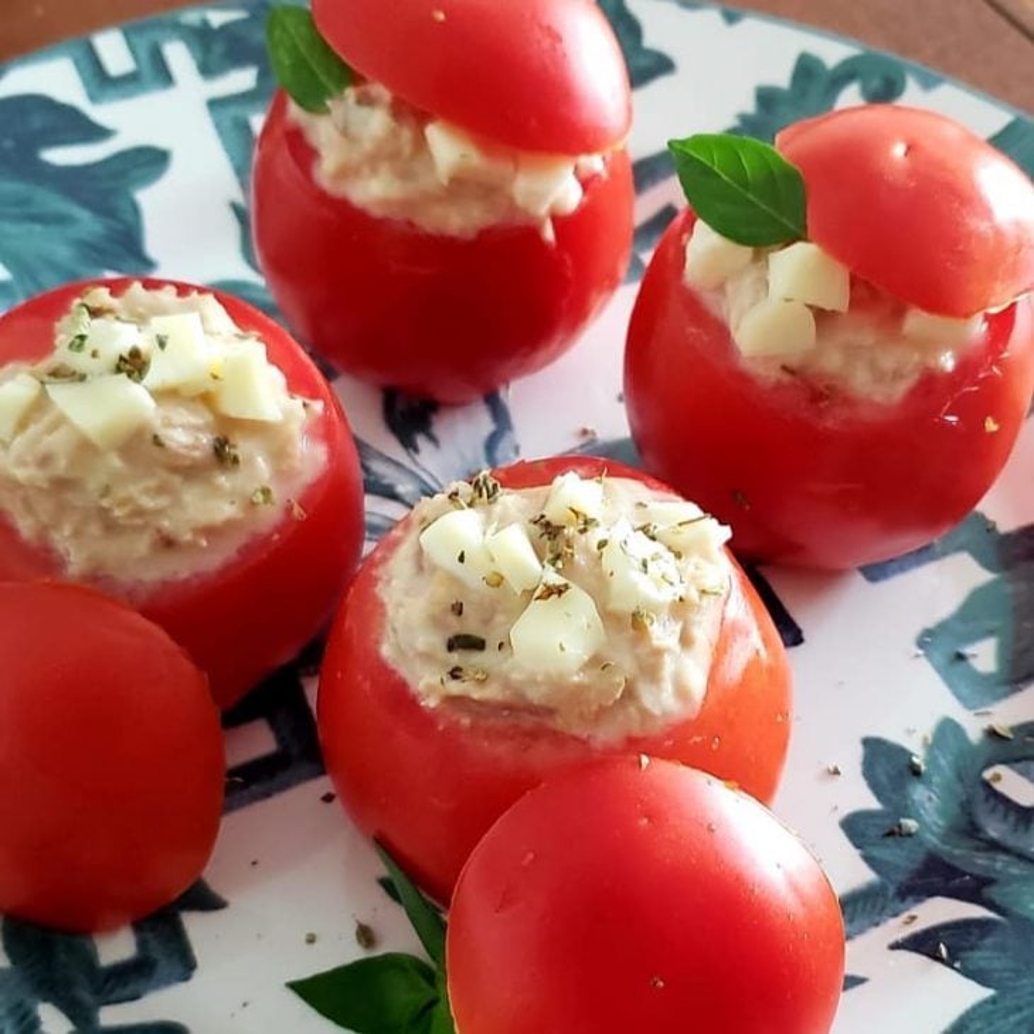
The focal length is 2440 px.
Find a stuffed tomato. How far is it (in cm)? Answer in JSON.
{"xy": [543, 653], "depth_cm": 33.5}
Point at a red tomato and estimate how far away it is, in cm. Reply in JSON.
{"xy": [506, 755], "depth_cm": 34.3}
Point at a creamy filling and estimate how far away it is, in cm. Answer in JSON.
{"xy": [558, 604], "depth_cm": 33.9}
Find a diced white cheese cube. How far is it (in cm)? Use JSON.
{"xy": [105, 407], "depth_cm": 35.8}
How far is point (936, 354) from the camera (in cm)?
38.2
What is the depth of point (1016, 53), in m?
0.501
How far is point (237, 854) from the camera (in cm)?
37.1
